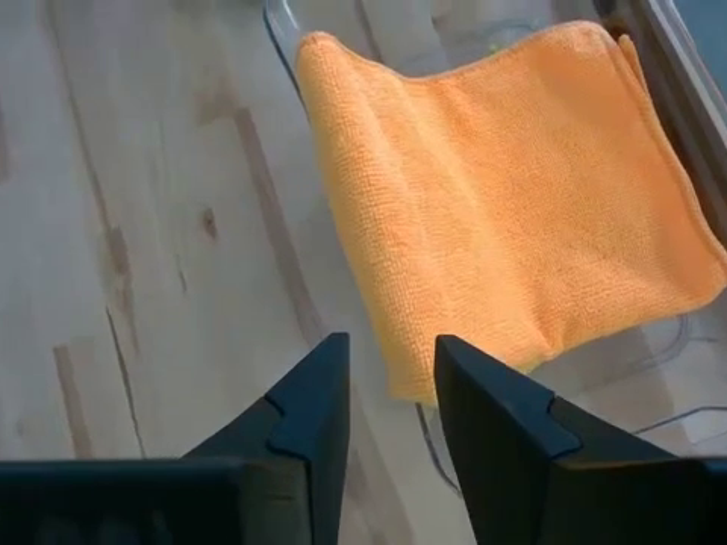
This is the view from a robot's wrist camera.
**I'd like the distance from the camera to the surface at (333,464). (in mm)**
76

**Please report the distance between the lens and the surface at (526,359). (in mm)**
216

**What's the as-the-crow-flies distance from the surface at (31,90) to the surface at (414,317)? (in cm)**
34.3

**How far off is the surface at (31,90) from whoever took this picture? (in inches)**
13.8

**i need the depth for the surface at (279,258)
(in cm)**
31.0

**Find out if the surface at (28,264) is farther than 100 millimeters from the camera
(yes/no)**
yes

